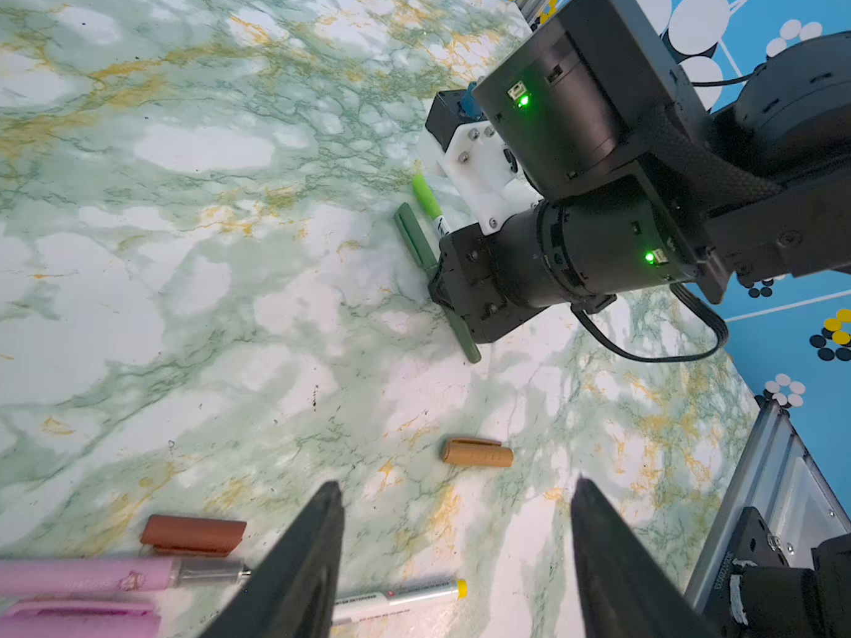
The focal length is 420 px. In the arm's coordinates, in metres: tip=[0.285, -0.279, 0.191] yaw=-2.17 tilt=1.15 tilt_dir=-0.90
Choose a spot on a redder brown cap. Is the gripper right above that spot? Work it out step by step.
Redder brown cap: at (176, 534)
Going straight down, the gripper lands at: (266, 539)
Error right in the image ~ -0.042 m
Error up in the image ~ 0.001 m
Image right, in the arm's axes = (cos(yaw), sin(yaw)) = (cos(-2.17), sin(-2.17)) = (-0.564, -0.826)
Image up, in the arm's axes = (-sin(yaw), cos(yaw)) = (0.826, -0.564)
Move = error right * image right + error up * image up = -0.042 * (-0.564, -0.826) + 0.001 * (0.826, -0.564) = (0.025, 0.034) m
Goal = tip + move = (0.285, -0.279) + (0.025, 0.034) = (0.310, -0.245) m
Distance to move = sqrt(0.025**2 + 0.034**2) = 0.042 m
Lined up (within 0.02 m)? 0.042 >= 0.02, so no
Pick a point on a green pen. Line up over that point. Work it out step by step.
Green pen: at (424, 192)
Going straight down, the gripper lands at: (266, 539)
Error right in the image ~ 0.072 m
Error up in the image ~ 0.247 m
Image right, in the arm's axes = (cos(yaw), sin(yaw)) = (cos(-2.17), sin(-2.17)) = (-0.564, -0.826)
Image up, in the arm's axes = (-sin(yaw), cos(yaw)) = (0.826, -0.564)
Move = error right * image right + error up * image up = 0.072 * (-0.564, -0.826) + 0.247 * (0.826, -0.564) = (0.163, -0.199) m
Goal = tip + move = (0.285, -0.279) + (0.163, -0.199) = (0.448, -0.478) m
Distance to move = sqrt(0.163**2 + (-0.199)**2) = 0.257 m
Lined up before moving (within 0.02 m)? 0.257 >= 0.02, so no
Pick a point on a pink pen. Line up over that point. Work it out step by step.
Pink pen: at (143, 573)
Going straight down, the gripper lands at: (266, 539)
Error right in the image ~ -0.050 m
Error up in the image ~ -0.012 m
Image right, in the arm's axes = (cos(yaw), sin(yaw)) = (cos(-2.17), sin(-2.17)) = (-0.564, -0.826)
Image up, in the arm's axes = (-sin(yaw), cos(yaw)) = (0.826, -0.564)
Move = error right * image right + error up * image up = -0.050 * (-0.564, -0.826) + (-0.012) * (0.826, -0.564) = (0.018, 0.048) m
Goal = tip + move = (0.285, -0.279) + (0.018, 0.048) = (0.303, -0.231) m
Distance to move = sqrt(0.018**2 + 0.048**2) = 0.051 m
Lined up before moving (within 0.02 m)? 0.051 >= 0.02, so no
